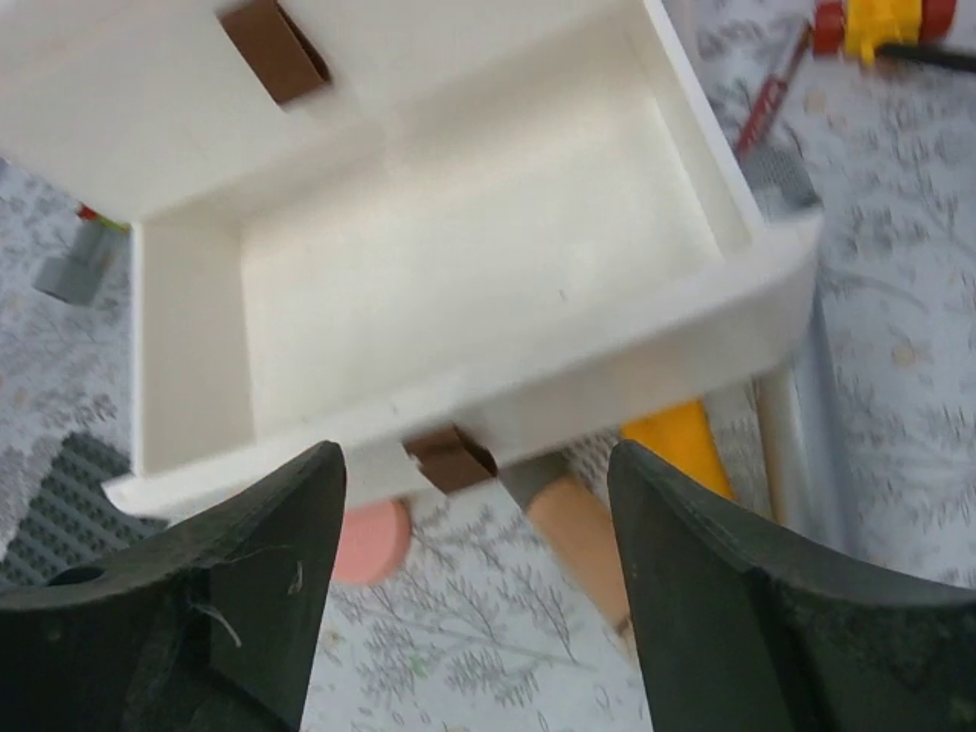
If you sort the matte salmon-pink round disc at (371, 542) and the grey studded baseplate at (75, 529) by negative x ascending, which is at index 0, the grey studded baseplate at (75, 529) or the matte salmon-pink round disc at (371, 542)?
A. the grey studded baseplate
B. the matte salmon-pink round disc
B
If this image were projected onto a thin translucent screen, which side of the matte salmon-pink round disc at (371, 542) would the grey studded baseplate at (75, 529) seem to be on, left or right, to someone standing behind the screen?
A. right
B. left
A
